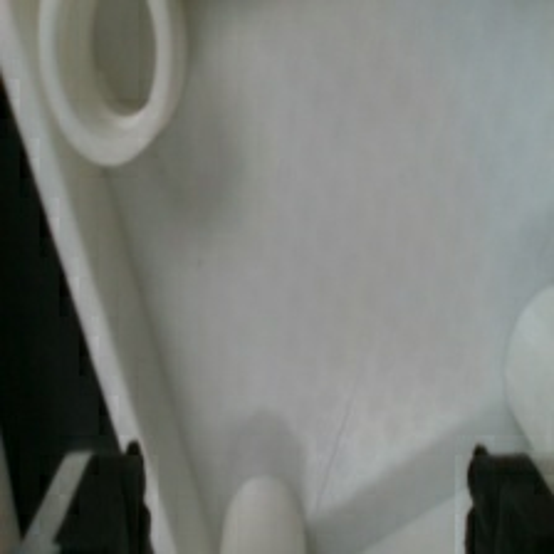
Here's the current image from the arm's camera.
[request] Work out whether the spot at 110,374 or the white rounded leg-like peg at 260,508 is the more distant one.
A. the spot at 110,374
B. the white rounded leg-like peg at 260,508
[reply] B
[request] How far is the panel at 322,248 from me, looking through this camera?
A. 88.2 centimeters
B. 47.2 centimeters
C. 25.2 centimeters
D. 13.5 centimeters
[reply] D
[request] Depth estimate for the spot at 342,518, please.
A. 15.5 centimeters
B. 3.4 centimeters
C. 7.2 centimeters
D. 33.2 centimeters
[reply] A
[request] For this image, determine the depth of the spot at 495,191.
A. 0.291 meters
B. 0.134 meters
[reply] B
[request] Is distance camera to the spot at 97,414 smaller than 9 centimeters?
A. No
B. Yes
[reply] A
